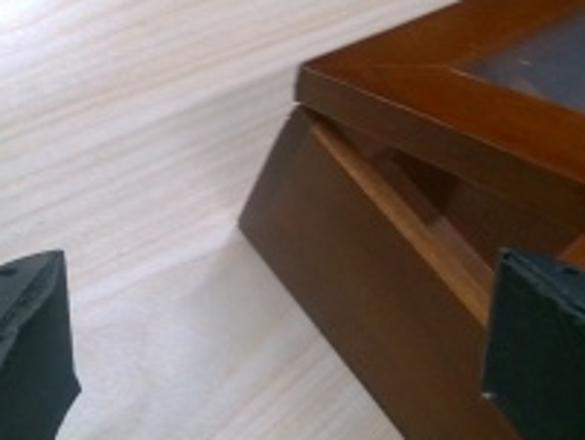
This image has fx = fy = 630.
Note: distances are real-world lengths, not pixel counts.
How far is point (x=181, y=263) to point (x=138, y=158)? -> 3.8 centimeters
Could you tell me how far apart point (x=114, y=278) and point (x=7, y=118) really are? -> 6.2 centimeters
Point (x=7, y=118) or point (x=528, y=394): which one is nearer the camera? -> point (x=528, y=394)
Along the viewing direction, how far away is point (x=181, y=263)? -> 17.7 centimeters
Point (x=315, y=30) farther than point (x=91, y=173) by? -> 6.8 centimeters
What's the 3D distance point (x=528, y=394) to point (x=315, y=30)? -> 19.0 centimeters
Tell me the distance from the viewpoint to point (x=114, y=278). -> 16.8 centimeters
